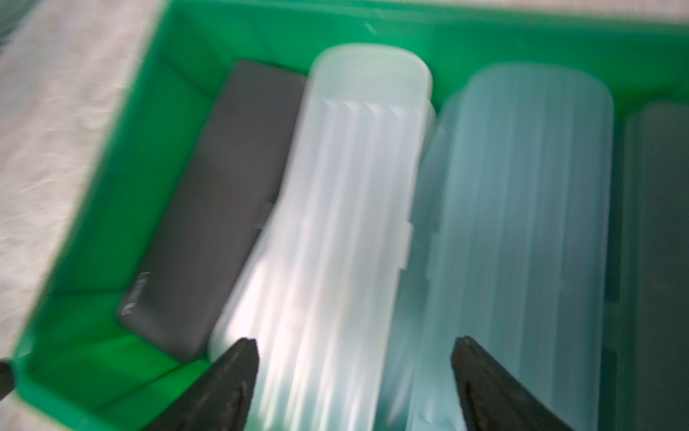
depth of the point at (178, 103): 17.7 cm
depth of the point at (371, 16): 14.0 cm
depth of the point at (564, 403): 10.9 cm
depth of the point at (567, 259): 11.9 cm
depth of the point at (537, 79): 13.5 cm
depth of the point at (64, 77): 22.4 cm
